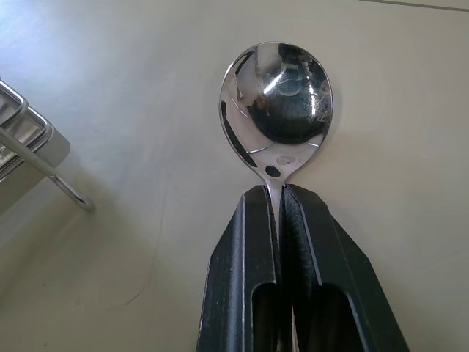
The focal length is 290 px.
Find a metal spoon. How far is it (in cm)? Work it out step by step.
Position in the image: (275, 95)
Edge pixels: (219, 109), (313, 153)
Size in pixels = √((313 − 219)² + (153 − 109)²) = 104 px
Physical size ≈ 4.1 cm
Depth = focal length × physical size ÷ size in pixels = 290 × 4.1 ÷ 104 = 11.4 cm
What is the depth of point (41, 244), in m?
0.102
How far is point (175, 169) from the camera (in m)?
0.111
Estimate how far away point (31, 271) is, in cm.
9.8
